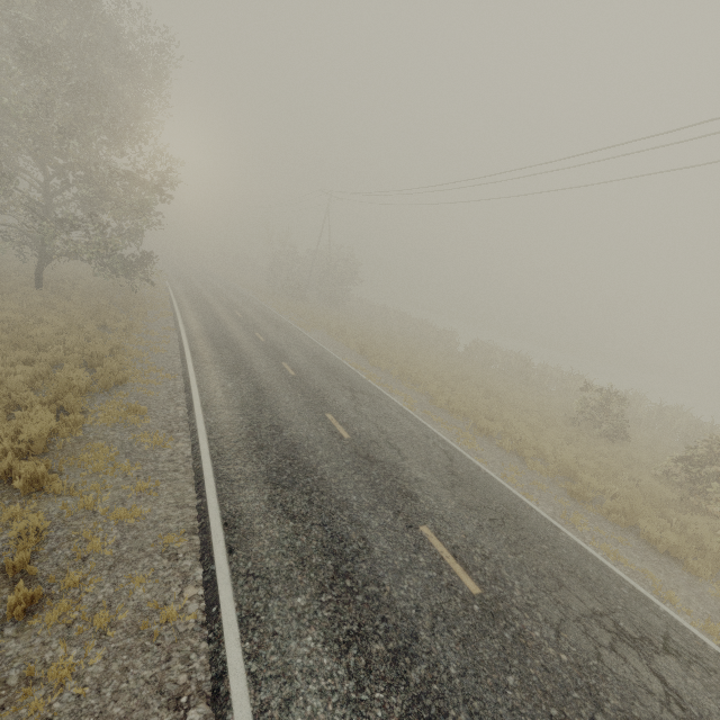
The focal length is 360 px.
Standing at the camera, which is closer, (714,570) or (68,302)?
(714,570)

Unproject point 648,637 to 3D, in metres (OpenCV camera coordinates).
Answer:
(4.54, 4.36, 5.66)

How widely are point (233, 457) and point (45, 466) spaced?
317 cm

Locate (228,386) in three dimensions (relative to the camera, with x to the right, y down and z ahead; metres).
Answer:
(-4.24, 0.86, 11.65)

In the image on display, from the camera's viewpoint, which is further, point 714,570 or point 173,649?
point 714,570

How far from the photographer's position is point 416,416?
42.7 ft

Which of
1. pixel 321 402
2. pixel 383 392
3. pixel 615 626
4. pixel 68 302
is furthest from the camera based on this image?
pixel 68 302

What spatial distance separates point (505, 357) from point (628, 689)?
2263cm

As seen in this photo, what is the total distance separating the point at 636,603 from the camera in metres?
6.36

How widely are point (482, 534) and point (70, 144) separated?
66.7 ft

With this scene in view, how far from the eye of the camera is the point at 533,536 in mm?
7555

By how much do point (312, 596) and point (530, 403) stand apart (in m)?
15.3

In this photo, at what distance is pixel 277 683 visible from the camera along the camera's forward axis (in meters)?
3.96

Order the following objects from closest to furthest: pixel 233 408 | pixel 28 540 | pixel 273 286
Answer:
pixel 28 540
pixel 233 408
pixel 273 286

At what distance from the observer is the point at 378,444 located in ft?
32.4

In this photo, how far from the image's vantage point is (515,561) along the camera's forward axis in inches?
259

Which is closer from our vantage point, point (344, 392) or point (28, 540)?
point (28, 540)

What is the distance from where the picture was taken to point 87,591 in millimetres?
4641

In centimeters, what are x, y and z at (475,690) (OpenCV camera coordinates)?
(137, 391, 427)

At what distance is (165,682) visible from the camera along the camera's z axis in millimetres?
3895

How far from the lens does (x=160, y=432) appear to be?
8570 mm

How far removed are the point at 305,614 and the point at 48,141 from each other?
19.3 meters
